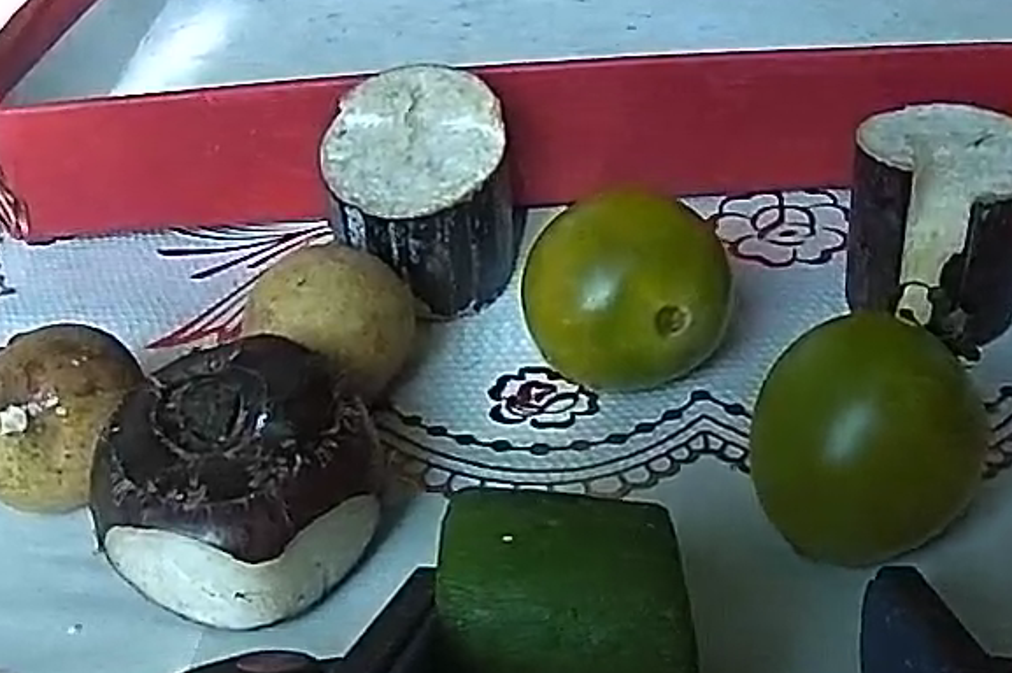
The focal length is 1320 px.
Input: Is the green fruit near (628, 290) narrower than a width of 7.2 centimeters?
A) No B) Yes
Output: B)
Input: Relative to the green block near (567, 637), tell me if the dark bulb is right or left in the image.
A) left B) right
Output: A)
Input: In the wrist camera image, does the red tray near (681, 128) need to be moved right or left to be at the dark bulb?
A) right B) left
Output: B)
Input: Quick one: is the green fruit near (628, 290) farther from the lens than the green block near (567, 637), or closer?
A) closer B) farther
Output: B)
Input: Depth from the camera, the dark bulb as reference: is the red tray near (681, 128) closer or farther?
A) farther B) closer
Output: A)
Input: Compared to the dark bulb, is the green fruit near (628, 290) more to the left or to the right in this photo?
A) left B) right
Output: B)
